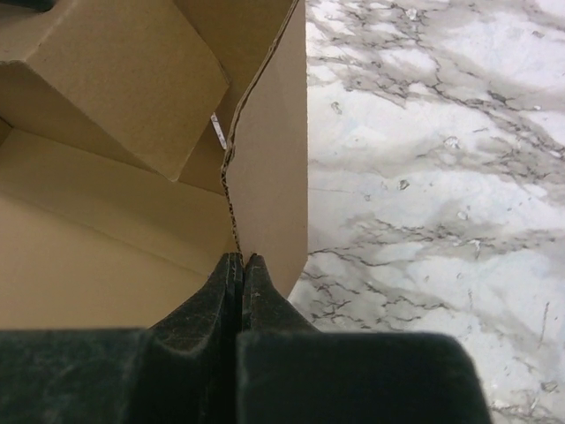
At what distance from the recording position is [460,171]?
0.856 ft

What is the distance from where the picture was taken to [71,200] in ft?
0.843

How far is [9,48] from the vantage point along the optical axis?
0.101 m

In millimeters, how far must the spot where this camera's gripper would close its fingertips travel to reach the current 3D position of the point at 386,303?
125

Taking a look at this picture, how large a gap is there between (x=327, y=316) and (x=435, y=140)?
142mm

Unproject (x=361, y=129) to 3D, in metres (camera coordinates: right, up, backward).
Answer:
(0.057, 0.060, -0.285)

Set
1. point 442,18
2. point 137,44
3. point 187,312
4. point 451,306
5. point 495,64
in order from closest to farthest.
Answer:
point 187,312 < point 137,44 < point 451,306 < point 495,64 < point 442,18

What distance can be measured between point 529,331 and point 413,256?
7.3 cm

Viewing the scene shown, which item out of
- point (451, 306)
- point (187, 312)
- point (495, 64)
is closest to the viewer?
point (187, 312)

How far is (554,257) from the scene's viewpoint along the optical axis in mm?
233

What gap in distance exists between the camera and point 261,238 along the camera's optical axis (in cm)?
14.7

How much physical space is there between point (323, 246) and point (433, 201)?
0.078 metres

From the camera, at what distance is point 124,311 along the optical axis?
0.243 m

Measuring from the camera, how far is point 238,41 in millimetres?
135

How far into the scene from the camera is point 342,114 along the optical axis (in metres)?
0.293

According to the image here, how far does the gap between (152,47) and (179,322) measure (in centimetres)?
9.4

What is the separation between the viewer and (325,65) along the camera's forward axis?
12.27 inches

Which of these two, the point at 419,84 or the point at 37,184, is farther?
the point at 419,84

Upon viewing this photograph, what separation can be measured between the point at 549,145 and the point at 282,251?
19.7 cm

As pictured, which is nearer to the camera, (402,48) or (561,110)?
(561,110)

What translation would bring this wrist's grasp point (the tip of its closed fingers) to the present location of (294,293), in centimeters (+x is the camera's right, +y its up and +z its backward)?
(2.2, -3.3, -10.2)

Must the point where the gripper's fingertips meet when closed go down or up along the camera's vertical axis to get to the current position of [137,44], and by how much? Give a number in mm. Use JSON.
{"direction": "up", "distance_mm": 74}

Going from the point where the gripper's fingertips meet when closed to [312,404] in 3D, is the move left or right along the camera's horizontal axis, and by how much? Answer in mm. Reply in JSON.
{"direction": "right", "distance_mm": 17}

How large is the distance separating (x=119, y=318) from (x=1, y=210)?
4.84 inches

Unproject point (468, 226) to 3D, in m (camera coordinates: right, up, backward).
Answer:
(0.117, -0.009, -0.248)

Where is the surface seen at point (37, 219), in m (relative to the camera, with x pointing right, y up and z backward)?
(-0.173, -0.005, -0.259)

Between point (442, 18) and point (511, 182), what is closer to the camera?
point (511, 182)
